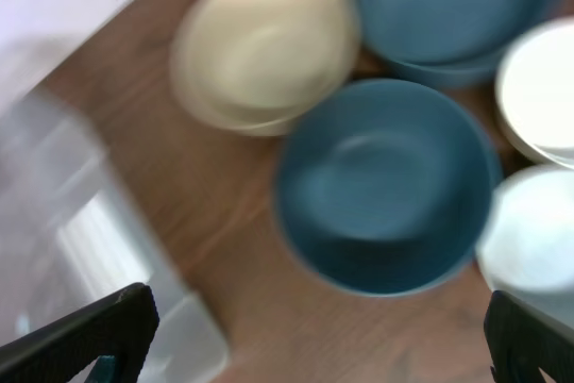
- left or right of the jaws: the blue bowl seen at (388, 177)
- right
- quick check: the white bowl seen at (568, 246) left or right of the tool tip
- right
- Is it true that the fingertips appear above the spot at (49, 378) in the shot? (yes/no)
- yes
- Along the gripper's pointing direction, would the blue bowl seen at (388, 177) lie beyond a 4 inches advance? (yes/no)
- yes
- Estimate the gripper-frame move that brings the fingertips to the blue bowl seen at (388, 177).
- right by 2.6 inches, down by 2.0 inches, forward by 8.8 inches
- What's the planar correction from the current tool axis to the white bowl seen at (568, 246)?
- right by 7.9 inches, down by 3.3 inches
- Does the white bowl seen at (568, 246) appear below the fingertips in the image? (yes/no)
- no
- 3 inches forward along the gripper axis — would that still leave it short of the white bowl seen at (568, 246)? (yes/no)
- yes
